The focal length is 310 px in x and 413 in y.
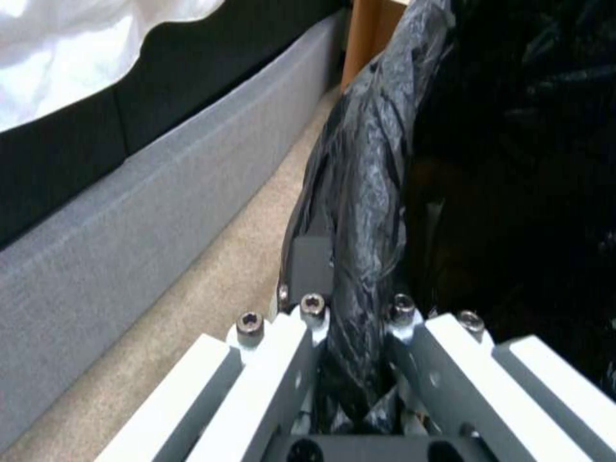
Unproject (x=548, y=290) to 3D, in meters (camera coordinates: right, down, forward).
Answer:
(0.185, 0.036, 0.238)

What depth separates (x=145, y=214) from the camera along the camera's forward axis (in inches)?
16.90

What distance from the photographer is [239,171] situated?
615 millimetres

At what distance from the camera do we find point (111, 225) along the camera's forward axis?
0.387 meters

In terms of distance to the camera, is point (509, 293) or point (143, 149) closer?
point (509, 293)

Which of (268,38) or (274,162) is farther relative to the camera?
(274,162)

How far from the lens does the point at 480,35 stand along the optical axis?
0.157 meters

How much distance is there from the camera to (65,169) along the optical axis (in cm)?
34.0

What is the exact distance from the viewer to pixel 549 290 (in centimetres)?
23.8

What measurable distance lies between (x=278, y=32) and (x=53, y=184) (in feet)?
1.656

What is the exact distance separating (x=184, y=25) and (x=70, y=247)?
260 millimetres

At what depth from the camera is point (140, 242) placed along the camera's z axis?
1.428 ft

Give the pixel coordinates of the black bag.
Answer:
(359, 212)

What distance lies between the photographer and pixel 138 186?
40.8cm

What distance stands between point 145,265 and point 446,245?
40.7cm

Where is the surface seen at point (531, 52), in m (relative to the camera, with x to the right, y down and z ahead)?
(0.119, -0.070, 0.166)

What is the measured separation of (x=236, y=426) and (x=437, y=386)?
0.174ft

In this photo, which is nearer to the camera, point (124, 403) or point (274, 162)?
point (124, 403)
